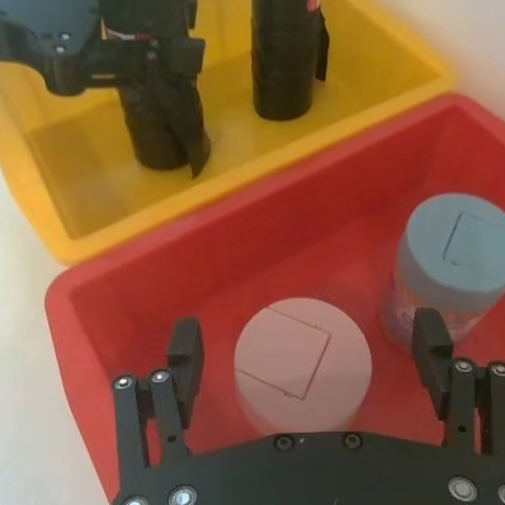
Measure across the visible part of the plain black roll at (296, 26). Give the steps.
Actual size ≈ 4.8 cm
Opposite edges: (251, 26), (325, 26)
Size in the image = 325 − 251 = 74 px
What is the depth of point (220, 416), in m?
0.24
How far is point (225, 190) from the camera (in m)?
0.23
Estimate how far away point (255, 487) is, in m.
0.11
